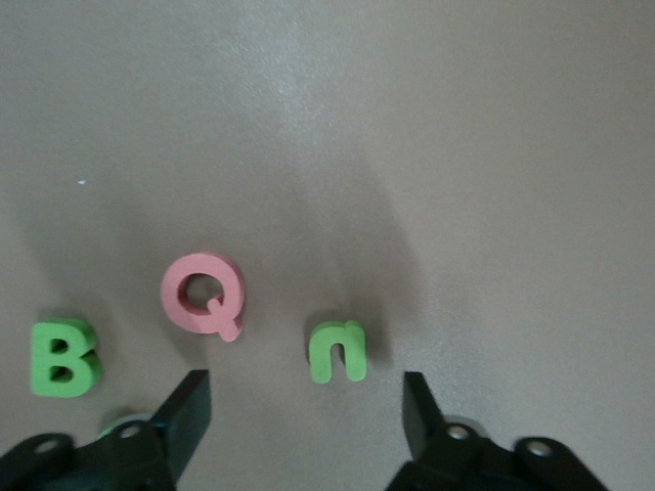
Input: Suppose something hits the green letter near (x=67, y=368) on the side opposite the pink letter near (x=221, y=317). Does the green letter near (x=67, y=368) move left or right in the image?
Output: right
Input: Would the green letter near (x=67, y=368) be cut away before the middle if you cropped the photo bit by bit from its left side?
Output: yes
